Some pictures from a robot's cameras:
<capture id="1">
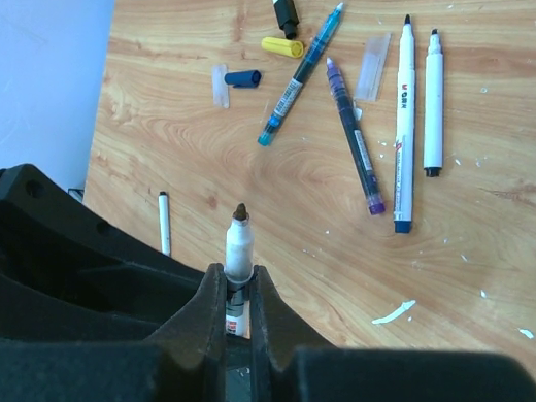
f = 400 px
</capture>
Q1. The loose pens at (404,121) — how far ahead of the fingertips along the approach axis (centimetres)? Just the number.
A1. 12.2

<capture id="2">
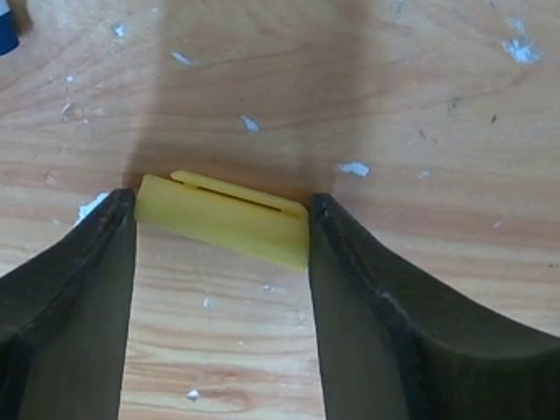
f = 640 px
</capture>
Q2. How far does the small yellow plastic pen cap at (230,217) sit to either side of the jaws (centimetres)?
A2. right 0.7

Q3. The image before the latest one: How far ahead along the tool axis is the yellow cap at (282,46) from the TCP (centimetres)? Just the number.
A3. 23.0

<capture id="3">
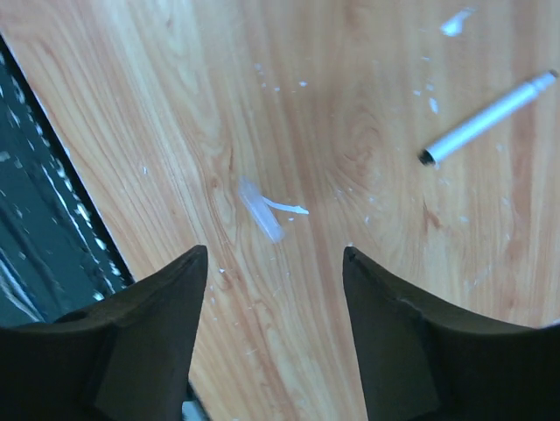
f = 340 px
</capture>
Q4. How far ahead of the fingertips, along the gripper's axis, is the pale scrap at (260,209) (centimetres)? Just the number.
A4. 5.7

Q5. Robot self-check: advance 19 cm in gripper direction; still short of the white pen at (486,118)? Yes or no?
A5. no

